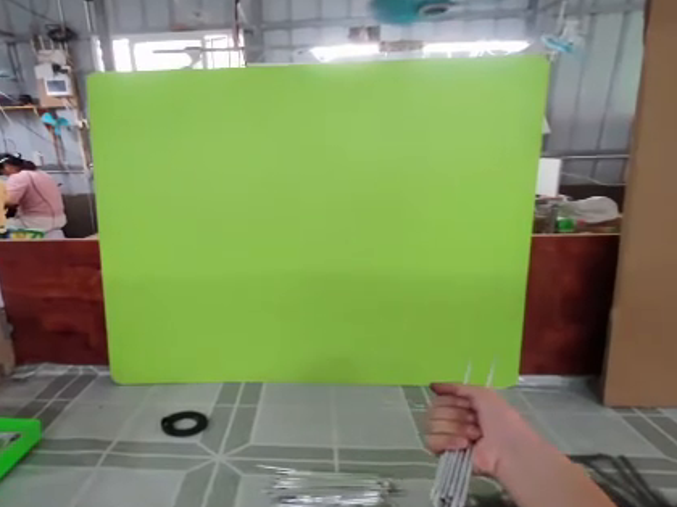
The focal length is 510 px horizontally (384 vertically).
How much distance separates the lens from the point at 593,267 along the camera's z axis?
2.676 ft

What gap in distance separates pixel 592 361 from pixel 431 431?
56.3 centimetres

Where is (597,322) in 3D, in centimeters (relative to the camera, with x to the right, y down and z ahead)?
(39.8, 14.5, 86.0)

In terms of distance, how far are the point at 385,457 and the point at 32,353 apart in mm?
616

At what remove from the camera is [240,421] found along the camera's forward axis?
664 millimetres

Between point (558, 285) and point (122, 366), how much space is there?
0.68 metres

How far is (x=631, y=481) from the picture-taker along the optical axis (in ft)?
1.93

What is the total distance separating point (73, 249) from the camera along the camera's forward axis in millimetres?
718

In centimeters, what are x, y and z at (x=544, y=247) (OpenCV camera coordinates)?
(28.5, -1.0, 76.9)

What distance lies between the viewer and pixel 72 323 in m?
0.77

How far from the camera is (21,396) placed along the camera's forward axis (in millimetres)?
702

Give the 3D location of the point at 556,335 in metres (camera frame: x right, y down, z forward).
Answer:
(0.328, 0.169, 0.833)

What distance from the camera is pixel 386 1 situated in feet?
4.11

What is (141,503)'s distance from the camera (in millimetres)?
487

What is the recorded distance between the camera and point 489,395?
0.45 m
